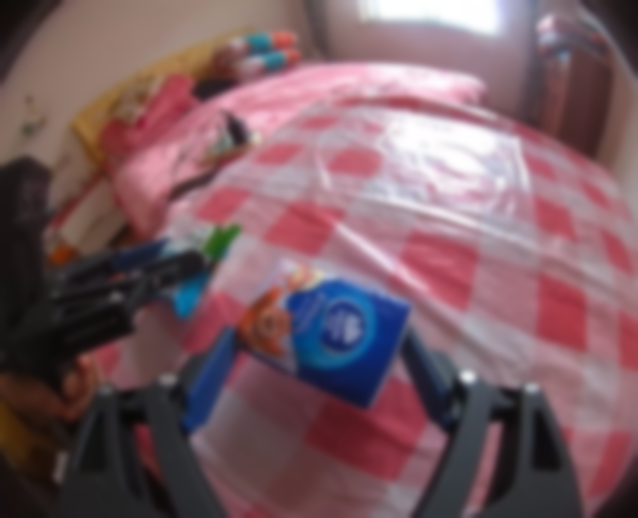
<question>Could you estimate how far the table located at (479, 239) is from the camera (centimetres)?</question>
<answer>The depth is 16.4 cm.</answer>
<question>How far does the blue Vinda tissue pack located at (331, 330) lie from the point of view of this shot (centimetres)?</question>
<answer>About 10.1 cm from the camera.</answer>
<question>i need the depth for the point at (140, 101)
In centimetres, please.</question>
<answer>91.8 cm, roughly.</answer>
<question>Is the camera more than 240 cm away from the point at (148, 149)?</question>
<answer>No.</answer>
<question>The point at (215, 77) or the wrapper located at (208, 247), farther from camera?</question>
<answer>The point at (215, 77), by depth.</answer>
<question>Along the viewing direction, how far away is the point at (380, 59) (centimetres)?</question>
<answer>I'd say 187.4 cm.</answer>
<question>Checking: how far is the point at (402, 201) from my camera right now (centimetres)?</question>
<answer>Approximately 20.4 cm.</answer>
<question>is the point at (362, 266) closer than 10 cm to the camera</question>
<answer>No.</answer>
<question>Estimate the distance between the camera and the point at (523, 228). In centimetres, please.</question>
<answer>It's 16.0 cm away.</answer>
